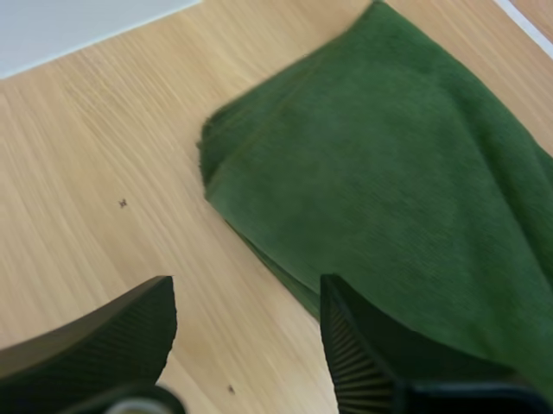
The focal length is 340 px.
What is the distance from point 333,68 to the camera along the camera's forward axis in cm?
23.7

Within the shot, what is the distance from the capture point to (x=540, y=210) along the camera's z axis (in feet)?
0.695

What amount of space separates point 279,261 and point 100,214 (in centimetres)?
10.9

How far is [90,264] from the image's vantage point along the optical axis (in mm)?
187

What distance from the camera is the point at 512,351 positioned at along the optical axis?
18.9 centimetres

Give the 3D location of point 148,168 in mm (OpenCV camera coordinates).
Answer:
(-83, -22, 207)

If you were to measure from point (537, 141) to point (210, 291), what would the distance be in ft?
0.827

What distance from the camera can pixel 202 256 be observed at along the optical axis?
195mm

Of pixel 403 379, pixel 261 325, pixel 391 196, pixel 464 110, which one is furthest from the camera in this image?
pixel 464 110

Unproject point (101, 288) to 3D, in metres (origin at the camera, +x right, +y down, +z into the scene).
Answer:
(-0.100, 0.046, 0.184)

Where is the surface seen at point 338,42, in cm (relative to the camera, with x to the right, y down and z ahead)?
(4.1, -11.8, 24.3)

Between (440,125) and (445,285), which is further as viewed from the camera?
(440,125)

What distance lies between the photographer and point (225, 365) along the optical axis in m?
0.179

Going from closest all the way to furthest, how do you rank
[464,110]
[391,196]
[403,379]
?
[403,379] → [391,196] → [464,110]

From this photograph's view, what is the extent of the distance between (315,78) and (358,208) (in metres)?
0.099

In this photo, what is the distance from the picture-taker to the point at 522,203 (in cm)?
21.3

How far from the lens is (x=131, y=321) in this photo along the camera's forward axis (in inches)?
3.43

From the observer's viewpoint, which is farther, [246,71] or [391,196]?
[246,71]

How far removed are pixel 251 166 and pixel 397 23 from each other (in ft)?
0.497

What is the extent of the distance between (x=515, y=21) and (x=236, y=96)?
243 mm

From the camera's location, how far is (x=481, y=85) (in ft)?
0.750

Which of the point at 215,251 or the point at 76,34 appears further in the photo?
the point at 76,34

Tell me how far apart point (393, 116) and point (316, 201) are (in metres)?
0.078
